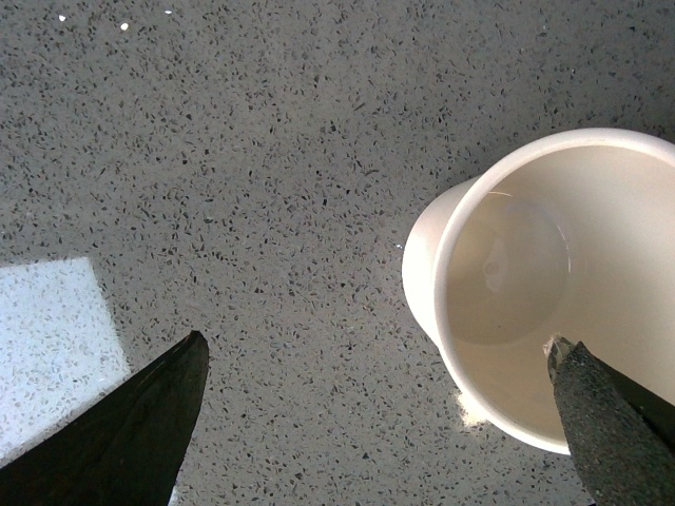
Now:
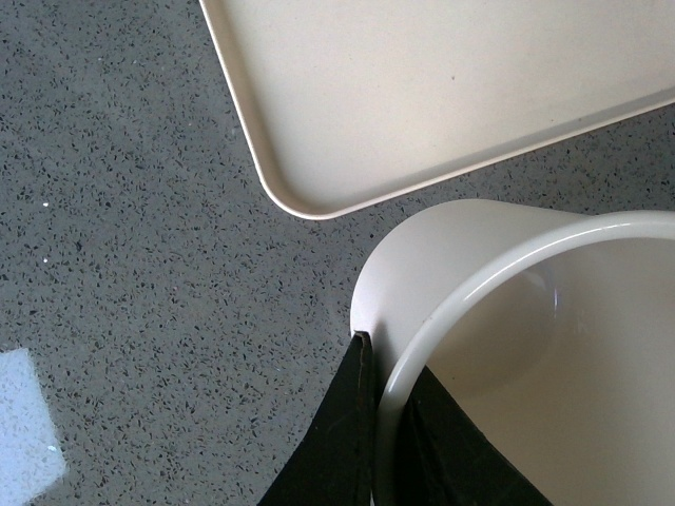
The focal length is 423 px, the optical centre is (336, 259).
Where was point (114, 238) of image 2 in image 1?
out of view
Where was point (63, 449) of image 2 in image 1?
out of view
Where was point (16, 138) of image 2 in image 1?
out of view
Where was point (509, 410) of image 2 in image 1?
out of view
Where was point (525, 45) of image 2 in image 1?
out of view
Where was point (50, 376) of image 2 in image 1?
out of view
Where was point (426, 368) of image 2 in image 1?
on the gripper
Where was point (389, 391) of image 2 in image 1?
on the gripper
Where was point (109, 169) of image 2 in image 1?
out of view
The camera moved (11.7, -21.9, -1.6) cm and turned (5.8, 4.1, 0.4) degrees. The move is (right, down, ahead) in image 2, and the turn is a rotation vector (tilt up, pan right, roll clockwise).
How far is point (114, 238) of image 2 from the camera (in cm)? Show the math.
In image 1: out of view, so can't triangulate
Estimated depth ≈ 23.7 cm
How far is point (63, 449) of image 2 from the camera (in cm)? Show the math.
In image 1: out of view, so can't triangulate
Estimated depth ≈ 22.6 cm
